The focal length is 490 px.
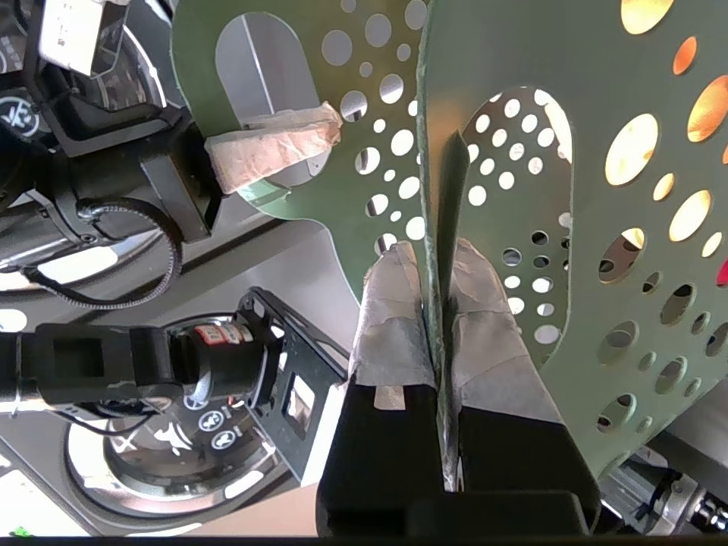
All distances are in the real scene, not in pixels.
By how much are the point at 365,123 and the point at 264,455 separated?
1181 millimetres

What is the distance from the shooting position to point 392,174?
0.307m

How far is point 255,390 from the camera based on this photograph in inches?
24.80

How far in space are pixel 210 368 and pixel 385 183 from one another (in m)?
0.381

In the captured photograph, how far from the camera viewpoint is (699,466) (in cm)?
38.4

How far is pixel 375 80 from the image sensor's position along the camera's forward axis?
10.94 inches

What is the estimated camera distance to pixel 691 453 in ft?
1.271

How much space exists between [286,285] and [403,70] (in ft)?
2.972

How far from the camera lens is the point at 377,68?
10.82 inches

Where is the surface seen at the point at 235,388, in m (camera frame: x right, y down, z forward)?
(-0.160, 0.143, 0.613)

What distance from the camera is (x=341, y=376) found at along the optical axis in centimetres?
55.8

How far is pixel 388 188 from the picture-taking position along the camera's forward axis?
0.310m

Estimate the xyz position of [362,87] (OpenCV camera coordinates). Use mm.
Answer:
(-1, -106, 278)

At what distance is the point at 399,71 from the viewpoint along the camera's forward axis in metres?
0.280

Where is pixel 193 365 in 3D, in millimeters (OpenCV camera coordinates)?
(-201, 109, 582)

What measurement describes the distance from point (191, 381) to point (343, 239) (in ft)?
1.178
